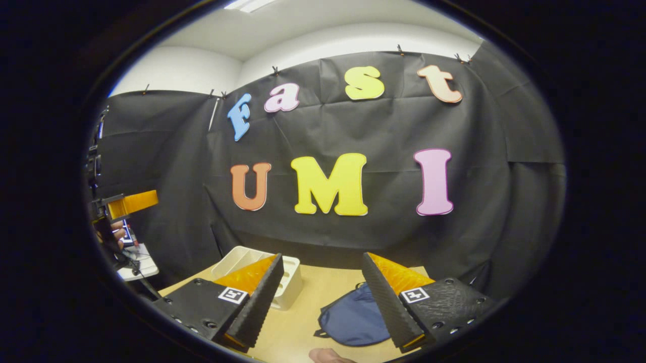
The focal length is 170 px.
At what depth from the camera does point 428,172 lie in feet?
1.878

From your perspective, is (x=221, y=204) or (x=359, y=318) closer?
(x=359, y=318)

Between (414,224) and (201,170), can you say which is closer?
(414,224)

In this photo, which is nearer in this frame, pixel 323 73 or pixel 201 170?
pixel 323 73

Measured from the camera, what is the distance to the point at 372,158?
67.0 cm

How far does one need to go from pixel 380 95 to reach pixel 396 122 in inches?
7.05

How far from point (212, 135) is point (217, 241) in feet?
3.386

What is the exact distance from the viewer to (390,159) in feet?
2.102

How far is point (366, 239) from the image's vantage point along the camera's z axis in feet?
2.292

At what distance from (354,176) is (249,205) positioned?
25.95 inches

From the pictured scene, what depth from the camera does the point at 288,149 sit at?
82.1cm

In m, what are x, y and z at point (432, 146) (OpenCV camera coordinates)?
(0.473, -0.240, 0.556)

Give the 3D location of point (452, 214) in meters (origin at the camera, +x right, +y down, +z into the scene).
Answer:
(0.568, 0.088, 0.542)

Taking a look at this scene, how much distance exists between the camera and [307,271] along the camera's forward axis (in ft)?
2.632

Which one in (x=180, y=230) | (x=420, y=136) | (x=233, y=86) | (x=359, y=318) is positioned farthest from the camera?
(x=233, y=86)

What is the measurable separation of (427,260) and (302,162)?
822 millimetres

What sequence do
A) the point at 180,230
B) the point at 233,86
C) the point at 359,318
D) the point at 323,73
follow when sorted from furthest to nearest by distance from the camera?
the point at 233,86 > the point at 180,230 > the point at 323,73 > the point at 359,318

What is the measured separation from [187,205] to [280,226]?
81.6cm

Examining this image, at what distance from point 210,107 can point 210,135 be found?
0.322m

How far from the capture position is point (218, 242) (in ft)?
3.868

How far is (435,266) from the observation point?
586mm

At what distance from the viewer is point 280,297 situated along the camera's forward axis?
45.1cm

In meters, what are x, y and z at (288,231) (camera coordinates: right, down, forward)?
(-0.168, 0.209, 0.857)
